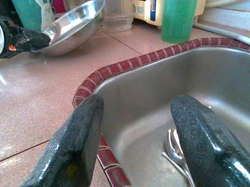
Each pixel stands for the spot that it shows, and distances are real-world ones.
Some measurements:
Say how far point 22,112 is from point 198,26.

~15.6 inches

Say the depth of the spoon located at 176,148.

~11.3 inches

Which has more distance from the camera: point 38,36 or point 20,119?

point 38,36

Work out how far point 22,112 is from the camera's viewpoint.

~7.0 inches

depth of point 16,80

~9.2 inches

Is it the case that point 32,112 is closer to the camera than point 60,84? (yes/no)

yes

What distance is point 198,26 from the camera at?

~14.7 inches

